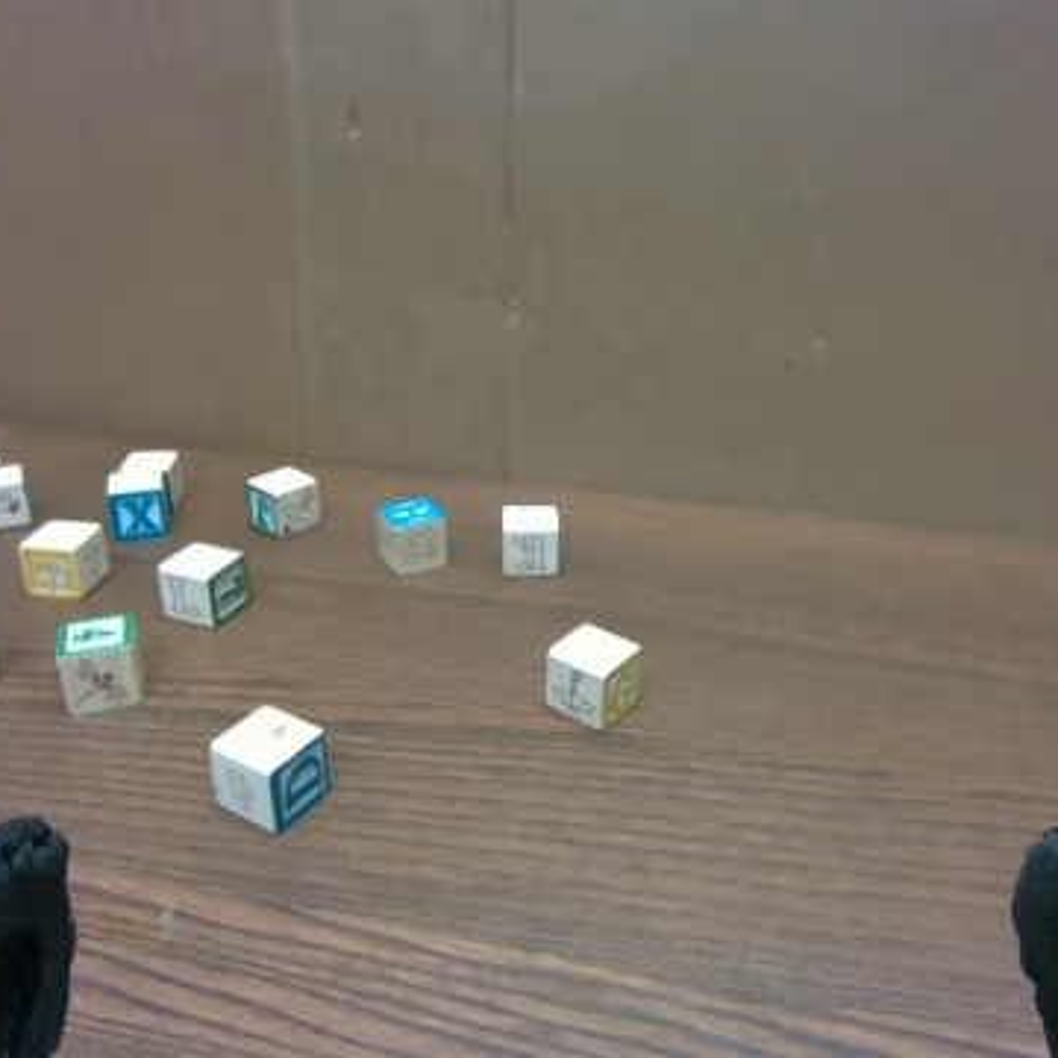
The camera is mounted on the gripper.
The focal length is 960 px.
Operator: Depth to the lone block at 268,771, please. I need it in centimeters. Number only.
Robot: 33.6
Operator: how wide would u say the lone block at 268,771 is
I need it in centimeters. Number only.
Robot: 4.5
